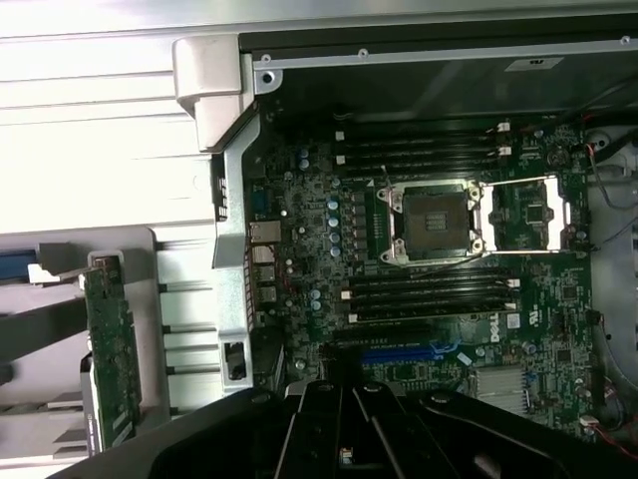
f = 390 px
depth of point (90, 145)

36.3 centimeters

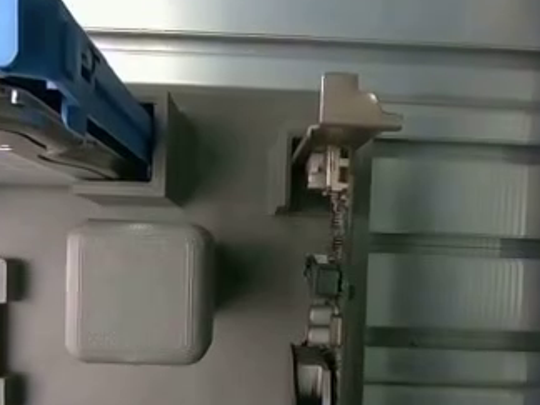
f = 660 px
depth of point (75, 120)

14.9 centimeters

